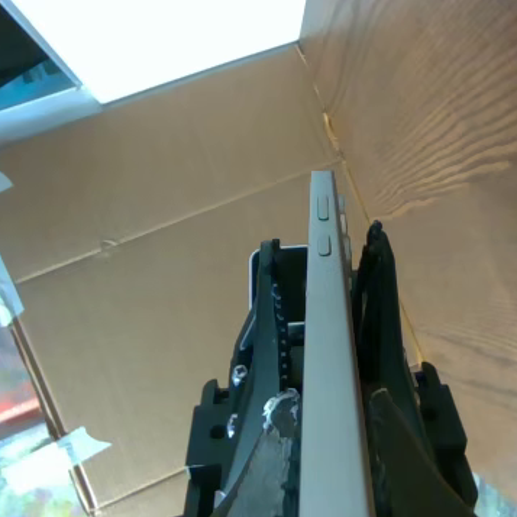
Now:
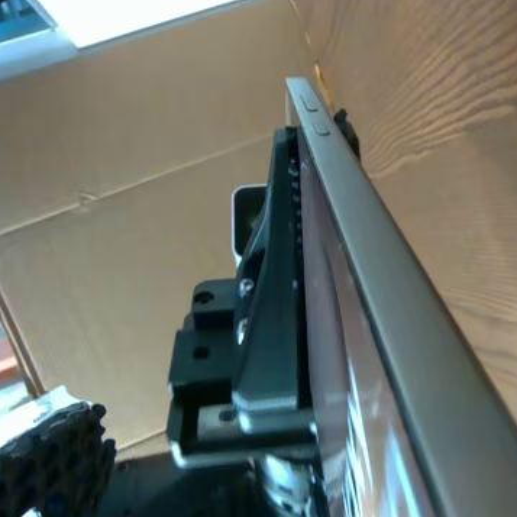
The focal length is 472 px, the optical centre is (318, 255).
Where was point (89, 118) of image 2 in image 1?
[110, 168]
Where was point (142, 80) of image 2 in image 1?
[161, 132]
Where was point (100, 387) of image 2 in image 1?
[119, 428]
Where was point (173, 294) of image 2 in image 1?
[189, 335]
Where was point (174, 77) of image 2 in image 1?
[191, 128]
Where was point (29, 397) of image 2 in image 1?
[50, 438]
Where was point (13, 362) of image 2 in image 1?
[35, 404]
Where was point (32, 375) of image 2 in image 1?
[53, 417]
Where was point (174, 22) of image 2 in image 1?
[191, 78]
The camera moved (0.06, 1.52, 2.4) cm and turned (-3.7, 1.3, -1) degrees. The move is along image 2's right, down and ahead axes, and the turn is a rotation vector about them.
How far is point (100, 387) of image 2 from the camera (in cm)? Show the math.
In image 1: (119, 428)
Lens distortion: small
Corrected for the turn = (119, 428) rotated by (3.7, -1.3, 1) degrees = (108, 392)
Shift in x = 108 - 100 = 8 px, too small to triangulate
Estimated depth ≈ 72.2 cm
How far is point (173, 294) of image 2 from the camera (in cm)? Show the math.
In image 1: (189, 335)
Lens distortion: small
Corrected for the turn = (189, 335) rotated by (3.7, -1.3, 1) degrees = (177, 302)
Shift in y = 302 - 294 = 8 px, too small to triangulate
Estimated depth ≈ 73.2 cm
